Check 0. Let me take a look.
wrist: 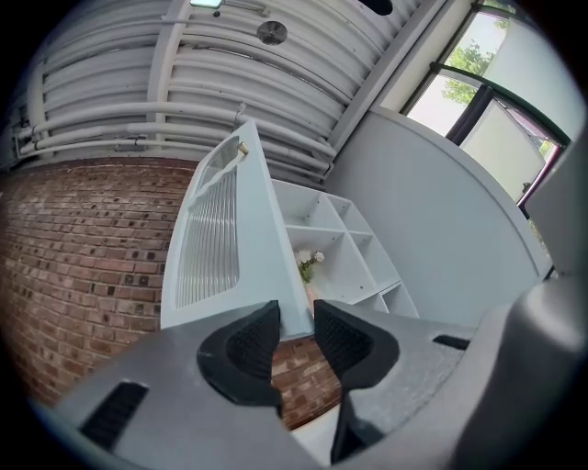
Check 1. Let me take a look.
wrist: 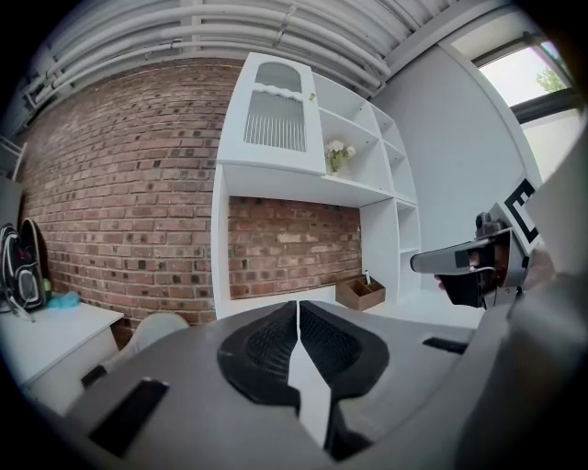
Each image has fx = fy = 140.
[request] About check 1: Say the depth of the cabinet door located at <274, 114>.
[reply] about 35.4 cm
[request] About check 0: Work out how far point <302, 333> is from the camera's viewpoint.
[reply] about 10.1 cm
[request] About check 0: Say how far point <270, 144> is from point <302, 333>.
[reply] about 132.9 cm
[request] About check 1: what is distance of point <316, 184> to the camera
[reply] about 46.3 cm
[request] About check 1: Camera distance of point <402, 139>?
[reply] about 90.9 cm
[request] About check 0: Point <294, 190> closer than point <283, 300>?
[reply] no
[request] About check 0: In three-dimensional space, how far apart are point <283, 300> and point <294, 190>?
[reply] about 73.5 cm
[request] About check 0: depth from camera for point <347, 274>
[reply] about 64.4 cm
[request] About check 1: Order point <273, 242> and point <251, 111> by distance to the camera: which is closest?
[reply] point <251, 111>
